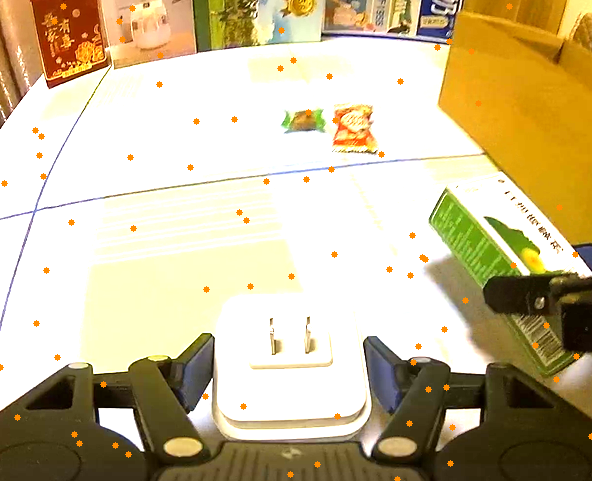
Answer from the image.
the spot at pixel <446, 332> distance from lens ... 0.206 m
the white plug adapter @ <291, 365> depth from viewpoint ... 0.120 m
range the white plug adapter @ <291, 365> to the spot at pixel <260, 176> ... 0.205 m
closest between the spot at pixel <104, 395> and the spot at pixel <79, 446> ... the spot at pixel <79, 446>
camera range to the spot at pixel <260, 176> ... 0.300 m
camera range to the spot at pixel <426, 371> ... 0.092 m
